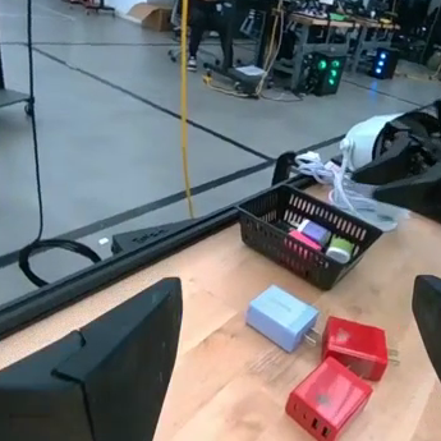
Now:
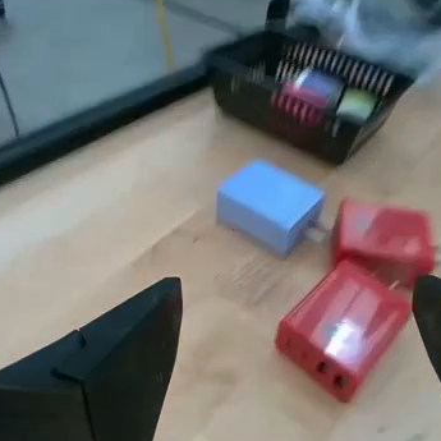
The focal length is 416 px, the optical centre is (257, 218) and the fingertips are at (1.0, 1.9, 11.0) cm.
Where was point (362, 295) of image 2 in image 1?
[340, 379]
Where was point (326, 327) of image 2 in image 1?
[318, 396]
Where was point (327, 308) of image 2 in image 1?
[318, 385]
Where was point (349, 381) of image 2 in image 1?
[331, 432]
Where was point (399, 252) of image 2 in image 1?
[365, 353]
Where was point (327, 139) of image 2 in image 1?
[320, 272]
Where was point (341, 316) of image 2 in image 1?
[327, 390]
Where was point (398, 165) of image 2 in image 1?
[368, 292]
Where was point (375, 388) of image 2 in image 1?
[347, 440]
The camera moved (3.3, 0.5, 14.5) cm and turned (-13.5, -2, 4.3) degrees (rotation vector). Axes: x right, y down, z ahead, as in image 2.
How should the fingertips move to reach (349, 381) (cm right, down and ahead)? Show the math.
In image 1: (331, 432)
Lens distortion: small
Without the rotation = (331, 432) rotated by (13.5, 2, -4.3) degrees = (350, 315)
Parallax in y = 315 - 381 = -66 px
Pixels from centre = 315 - 218 = 97 px
Depth = (focal length * move down - pixels from centre * move ahead) / parallax = (416 * 0.5 - 97 * 14.5) / (-66) = (208 - 1406.5) / (-66) = -1198.5 / (-66) = 18.2 cm
Right of the camera = (x - centre x) * depth / focal length = (349 - 257) * 18.2 / 416 = 4.0 cm
Down from the camera = (y - centre y) * depth / focal length = (381 - 218) * 18.2 / 416 = 7.1 cm
Offset = (right, down, depth) - fingertips = (4.0, 7.1, 18.2) - (1.0, 1.9, 11.0) = (3.0, 5.2, 7.2) cm
Would the fingertips close on that exact spot? no
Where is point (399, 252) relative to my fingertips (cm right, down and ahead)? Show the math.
In image 1: (365, 353)
Lens distortion: small
Without the rotation = (365, 353) rotated by (13.5, 2, -4.3) degrees = (381, 243)
Parallax in x = 381 - 399 = -18 px
Pixels from centre = 381 - 257 = 124 px
Depth = (focal length * move right - pixels from centre * move ahead) / parallax = (416 * 3.3 - 124 * 14.5) / (-18) = (1372.8 - 1798) / (-18) = -425.2 / (-18) = 23.6 cm
Right of the camera = (x - centre x) * depth / focal length = (399 - 257) * 23.6 / 416 = 8.1 cm
Down from the camera = (y - centre y) * depth / focal length = (252 - 218) * 23.6 / 416 = 1.9 cm
Offset = (right, down, depth) - fingertips = (8.1, 1.9, 23.6) - (1.0, 1.9, 11.0) = (7.1, 0.0, 12.6) cm
Would the fingertips close on that exact spot? no
